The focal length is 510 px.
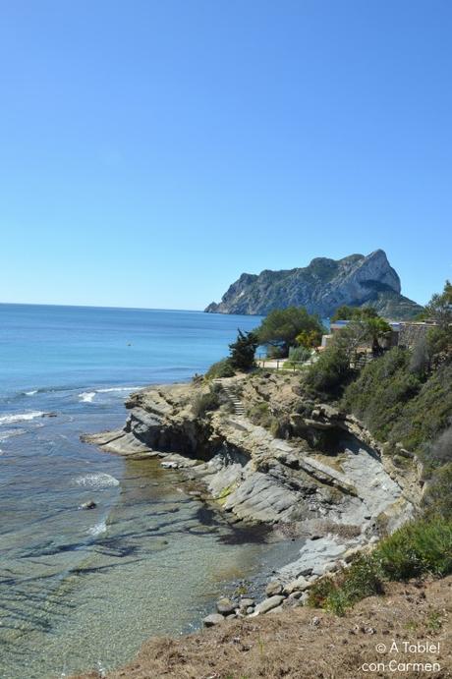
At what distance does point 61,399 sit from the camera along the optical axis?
5197 cm

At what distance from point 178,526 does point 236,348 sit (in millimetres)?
20158

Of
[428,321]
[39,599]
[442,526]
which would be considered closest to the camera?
[442,526]

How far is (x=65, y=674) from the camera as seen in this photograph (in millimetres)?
12156

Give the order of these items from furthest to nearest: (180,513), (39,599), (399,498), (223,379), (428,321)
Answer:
(223,379) > (428,321) > (180,513) > (399,498) > (39,599)

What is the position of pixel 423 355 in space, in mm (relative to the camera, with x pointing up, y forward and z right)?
(-739, 24062, 9311)

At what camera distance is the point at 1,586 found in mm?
16469

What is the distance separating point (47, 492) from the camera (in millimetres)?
25812

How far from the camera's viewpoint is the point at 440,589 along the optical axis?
10680mm

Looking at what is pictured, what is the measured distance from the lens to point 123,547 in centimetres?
1948

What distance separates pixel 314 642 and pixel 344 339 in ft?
74.5

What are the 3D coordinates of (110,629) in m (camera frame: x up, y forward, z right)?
(-7.94, 14.02, -3.16)

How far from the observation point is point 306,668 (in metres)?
8.18

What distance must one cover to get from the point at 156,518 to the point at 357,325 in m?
16.1

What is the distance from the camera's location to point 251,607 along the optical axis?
14.7 metres

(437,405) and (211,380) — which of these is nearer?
(437,405)

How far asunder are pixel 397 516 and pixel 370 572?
7469 mm

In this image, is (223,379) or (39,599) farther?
(223,379)

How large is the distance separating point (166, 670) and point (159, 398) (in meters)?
30.7

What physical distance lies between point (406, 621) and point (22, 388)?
53.5 metres

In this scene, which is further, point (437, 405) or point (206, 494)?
point (206, 494)

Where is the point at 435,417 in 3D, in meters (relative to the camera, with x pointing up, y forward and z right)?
(-3.10, 20.44, 8.38)

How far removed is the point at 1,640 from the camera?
13.7 metres
